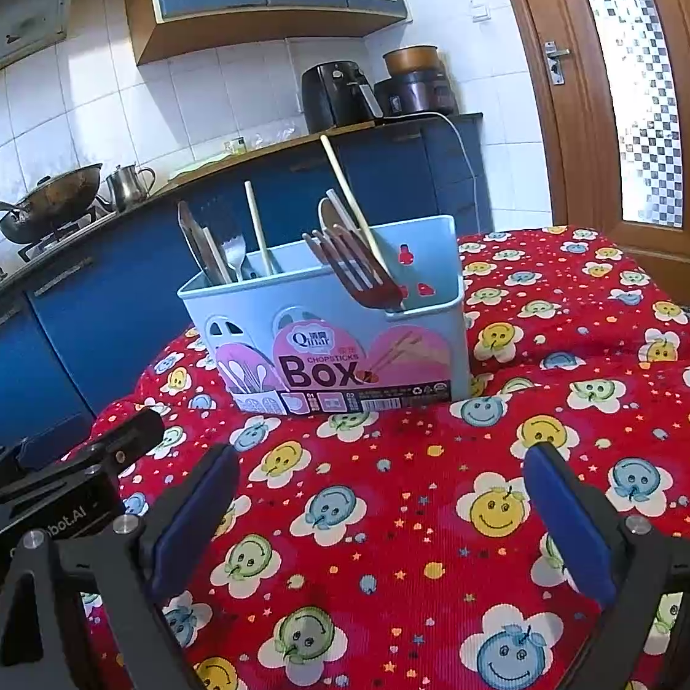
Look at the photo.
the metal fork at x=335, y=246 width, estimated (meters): 0.020
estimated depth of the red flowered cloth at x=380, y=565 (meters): 0.153
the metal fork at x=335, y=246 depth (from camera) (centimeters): 17.9
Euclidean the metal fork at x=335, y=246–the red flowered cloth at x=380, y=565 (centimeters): 15.3
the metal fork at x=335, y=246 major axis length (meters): 0.056
